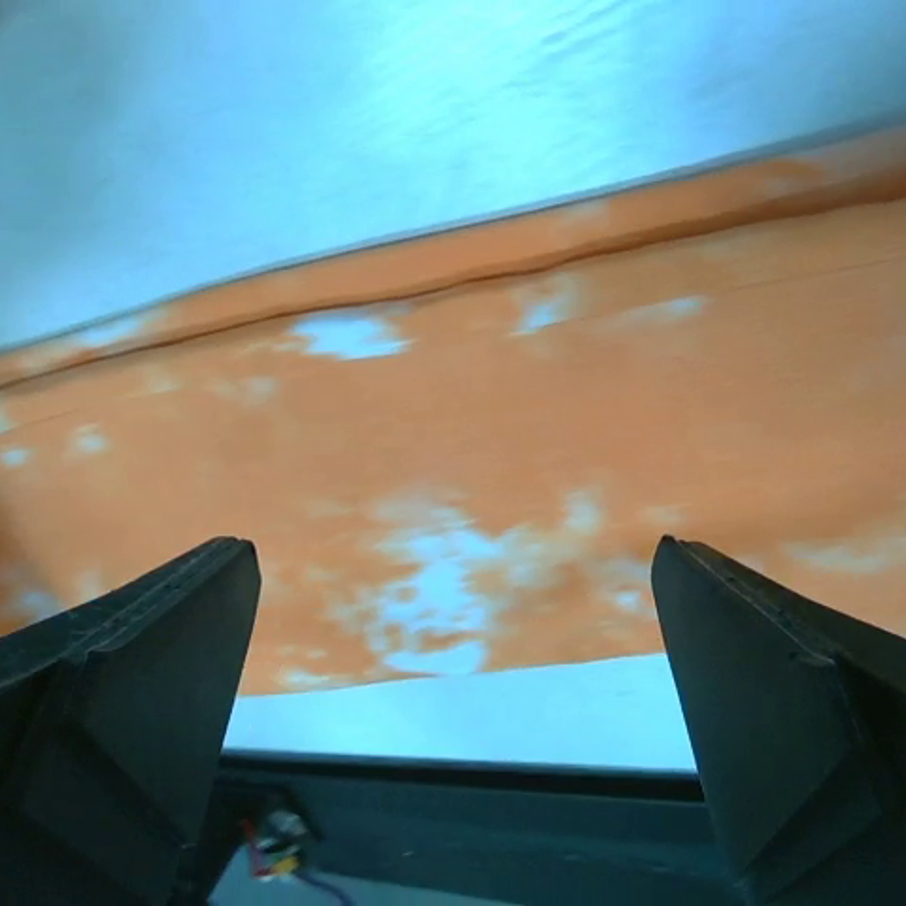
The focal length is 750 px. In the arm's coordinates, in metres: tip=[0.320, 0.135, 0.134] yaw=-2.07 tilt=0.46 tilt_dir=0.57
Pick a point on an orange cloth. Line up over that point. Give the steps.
Orange cloth: at (518, 435)
Spot straight below the gripper: (599, 293)
Error right in the picture ~ -0.023 m
Error up in the picture ~ -0.060 m
Picture right, in the arm's axes = (cos(yaw), sin(yaw)) = (cos(-2.07), sin(-2.07)) = (-0.479, -0.878)
Picture up, in the arm's axes = (-sin(yaw), cos(yaw)) = (0.878, -0.479)
Move = error right * picture right + error up * picture up = -0.023 * (-0.479, -0.878) + (-0.060) * (0.878, -0.479) = (-0.042, 0.049) m
Goal = tip + move = (0.320, 0.135) + (-0.042, 0.049) = (0.278, 0.184) m
Length of the move = sqrt((-0.042)**2 + 0.049**2) = 0.065 m
Lined up before moving (within 0.02 m)? 0.065 >= 0.02, so no
